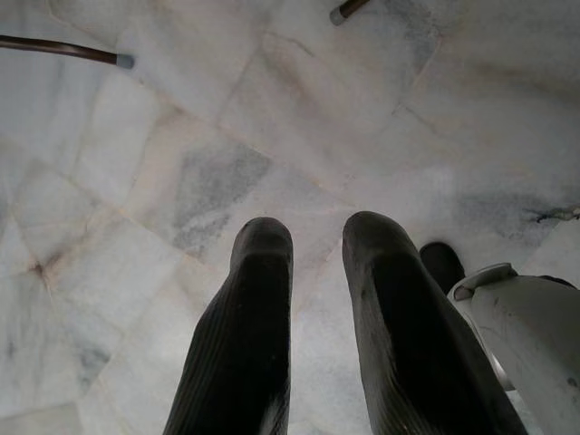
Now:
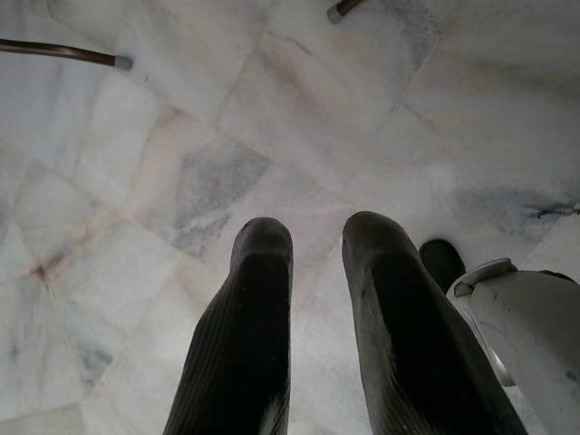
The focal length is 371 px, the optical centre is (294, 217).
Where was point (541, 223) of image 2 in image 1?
[540, 227]
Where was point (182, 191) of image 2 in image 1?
[182, 191]
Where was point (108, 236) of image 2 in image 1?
[107, 235]
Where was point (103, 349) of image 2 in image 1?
[101, 348]
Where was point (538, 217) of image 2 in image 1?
[538, 221]
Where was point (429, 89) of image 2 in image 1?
[430, 92]
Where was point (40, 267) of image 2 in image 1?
[38, 265]
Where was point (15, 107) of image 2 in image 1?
[16, 104]
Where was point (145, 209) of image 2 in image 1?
[145, 208]
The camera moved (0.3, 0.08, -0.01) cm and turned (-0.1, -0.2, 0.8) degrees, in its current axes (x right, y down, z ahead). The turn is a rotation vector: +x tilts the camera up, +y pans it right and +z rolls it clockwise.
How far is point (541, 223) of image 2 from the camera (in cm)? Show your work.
Same point in image 1: (540, 227)
Lens distortion: small
Without the rotation = (540, 227) rotated by (0.1, 0.2, -0.8) degrees = (542, 223)
Shift in x = 542 - 541 = 1 px, too small to triangulate
Estimated depth ≈ 59.4 cm
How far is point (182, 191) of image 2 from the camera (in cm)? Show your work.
Same point in image 1: (182, 191)
Lens distortion: small
Without the rotation = (182, 191) rotated by (0.1, 0.2, -0.8) degrees = (183, 192)
Shift in x = 183 - 182 = 1 px, too small to triangulate
Estimated depth ≈ 73.5 cm
